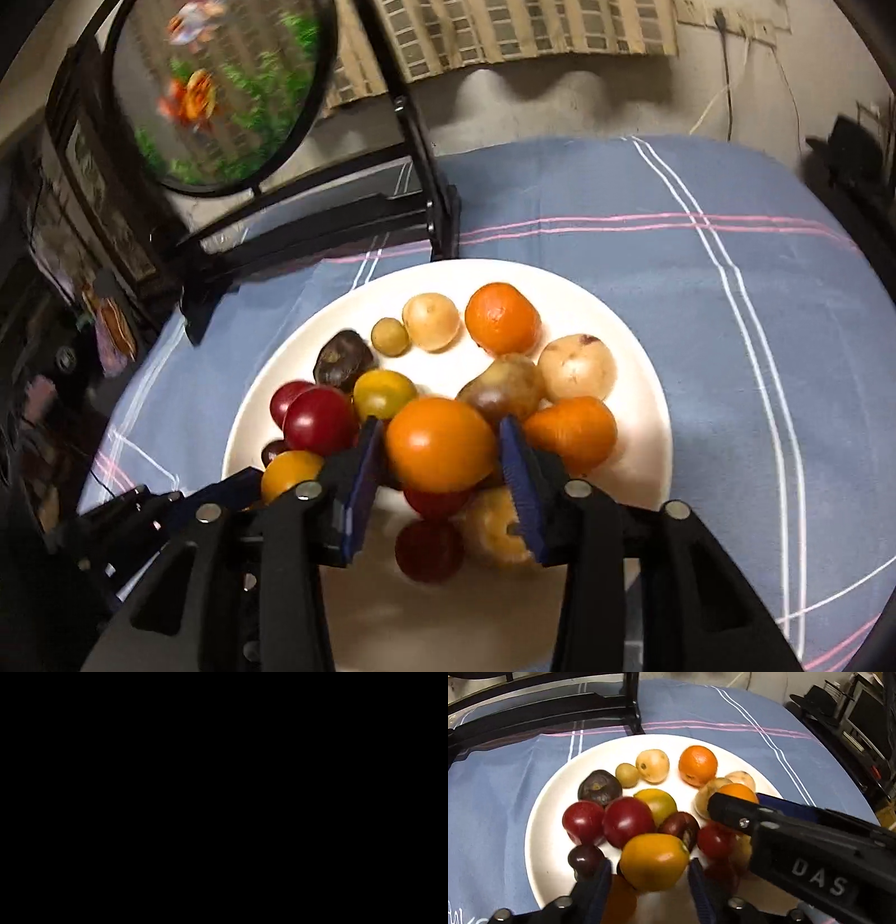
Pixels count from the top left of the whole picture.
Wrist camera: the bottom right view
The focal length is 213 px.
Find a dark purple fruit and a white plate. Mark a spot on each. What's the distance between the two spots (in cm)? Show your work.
Dark purple fruit: pixel (598, 787), depth: about 19.6 cm
White plate: pixel (545, 810), depth: about 17.8 cm
Difference in the image plane: about 5.1 cm
Depth difference = 19.6 - 17.8 = 1.8 cm
Straight-line distance = sqrt(difference in the image plane^2 + depth difference^2) = sqrt(5.1^2 + 1.8^2) = 5.4 cm
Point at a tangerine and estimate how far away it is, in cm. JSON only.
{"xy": [698, 765], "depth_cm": 21.4}
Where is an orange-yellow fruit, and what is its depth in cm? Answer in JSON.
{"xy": [654, 866], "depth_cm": 9.6}
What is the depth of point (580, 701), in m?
0.26
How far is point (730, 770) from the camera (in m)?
0.24
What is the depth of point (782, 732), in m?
0.34
